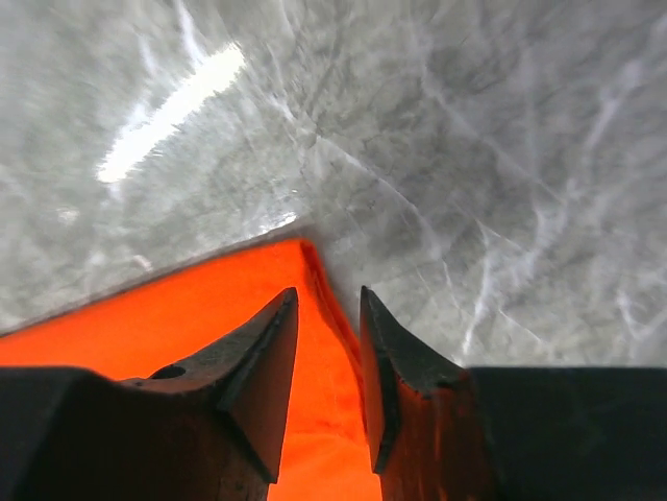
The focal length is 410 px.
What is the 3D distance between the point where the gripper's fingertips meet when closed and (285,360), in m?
0.04

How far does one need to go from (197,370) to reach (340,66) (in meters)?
0.10

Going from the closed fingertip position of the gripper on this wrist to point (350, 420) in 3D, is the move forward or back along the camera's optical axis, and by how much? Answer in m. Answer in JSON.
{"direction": "forward", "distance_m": 0.052}

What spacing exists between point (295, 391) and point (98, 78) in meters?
0.15

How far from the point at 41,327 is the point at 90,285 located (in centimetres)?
4.1

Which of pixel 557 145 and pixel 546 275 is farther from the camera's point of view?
pixel 546 275

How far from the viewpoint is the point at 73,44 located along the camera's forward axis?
0.422ft

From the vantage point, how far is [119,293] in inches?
7.22

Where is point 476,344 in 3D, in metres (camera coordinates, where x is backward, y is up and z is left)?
(-0.183, -0.043, -0.060)

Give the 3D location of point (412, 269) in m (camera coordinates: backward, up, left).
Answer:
(-0.164, -0.009, -0.028)

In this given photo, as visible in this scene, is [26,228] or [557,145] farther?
[26,228]

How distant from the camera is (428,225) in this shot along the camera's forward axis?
15.3 centimetres

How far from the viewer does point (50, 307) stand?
191mm

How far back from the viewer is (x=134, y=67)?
131mm

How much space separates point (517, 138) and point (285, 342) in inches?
3.88

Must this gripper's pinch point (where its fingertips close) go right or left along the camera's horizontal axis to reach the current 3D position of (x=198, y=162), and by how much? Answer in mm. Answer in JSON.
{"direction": "left", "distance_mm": 46}

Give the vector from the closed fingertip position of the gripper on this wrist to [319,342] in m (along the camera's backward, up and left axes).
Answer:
(-0.033, -0.023, 0.005)

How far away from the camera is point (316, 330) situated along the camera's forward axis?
179mm

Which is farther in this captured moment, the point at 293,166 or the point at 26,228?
the point at 26,228

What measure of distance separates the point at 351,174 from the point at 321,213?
1.9cm

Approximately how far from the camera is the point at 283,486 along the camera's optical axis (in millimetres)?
239

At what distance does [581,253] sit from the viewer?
0.15 m

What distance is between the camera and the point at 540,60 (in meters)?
0.12

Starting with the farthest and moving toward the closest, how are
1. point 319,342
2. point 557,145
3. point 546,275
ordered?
point 319,342, point 546,275, point 557,145

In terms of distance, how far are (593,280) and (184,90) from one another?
0.546 ft

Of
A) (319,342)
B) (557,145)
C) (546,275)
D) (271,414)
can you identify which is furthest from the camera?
(319,342)

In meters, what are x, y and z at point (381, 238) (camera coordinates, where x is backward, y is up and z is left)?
(-0.158, 0.004, -0.015)
